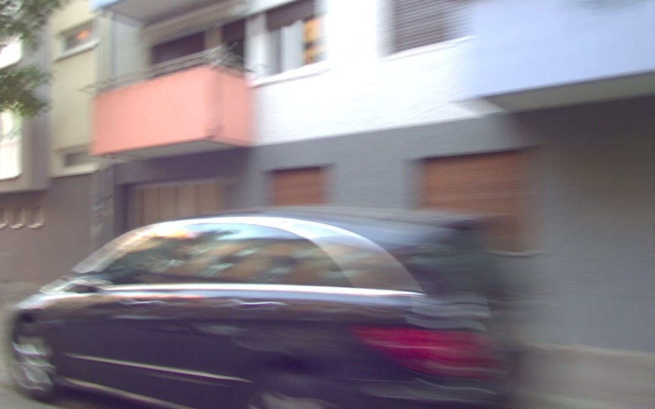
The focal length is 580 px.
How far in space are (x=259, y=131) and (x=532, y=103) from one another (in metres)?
4.34

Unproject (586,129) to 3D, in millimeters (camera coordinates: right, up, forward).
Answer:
(2932, 848, 7400)

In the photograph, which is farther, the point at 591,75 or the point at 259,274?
the point at 591,75

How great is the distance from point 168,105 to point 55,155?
547 cm

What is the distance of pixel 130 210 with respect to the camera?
39.6 ft

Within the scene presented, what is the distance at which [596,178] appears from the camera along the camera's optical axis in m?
7.26

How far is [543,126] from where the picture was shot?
300 inches

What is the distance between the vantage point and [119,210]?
11885 millimetres

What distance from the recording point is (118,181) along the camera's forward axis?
466 inches

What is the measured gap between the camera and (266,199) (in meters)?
9.80

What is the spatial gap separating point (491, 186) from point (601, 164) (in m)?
1.23

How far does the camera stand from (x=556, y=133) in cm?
748

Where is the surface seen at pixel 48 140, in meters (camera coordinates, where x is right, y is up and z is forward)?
(-6.73, 1.52, 13.28)

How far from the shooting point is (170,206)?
11463 millimetres

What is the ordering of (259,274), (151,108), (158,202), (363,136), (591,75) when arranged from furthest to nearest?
(158,202)
(151,108)
(363,136)
(591,75)
(259,274)

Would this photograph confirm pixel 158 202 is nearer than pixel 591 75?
No

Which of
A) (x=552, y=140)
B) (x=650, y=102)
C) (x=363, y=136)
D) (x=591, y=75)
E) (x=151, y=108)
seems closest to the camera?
(x=591, y=75)

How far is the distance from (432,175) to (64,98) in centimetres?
911

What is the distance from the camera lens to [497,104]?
7296mm

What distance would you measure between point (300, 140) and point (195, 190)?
2.83 metres

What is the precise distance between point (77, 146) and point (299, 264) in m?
10.8

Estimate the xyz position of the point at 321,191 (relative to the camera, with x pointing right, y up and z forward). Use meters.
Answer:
(-0.13, 0.20, 9.36)

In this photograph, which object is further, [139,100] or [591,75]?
[139,100]
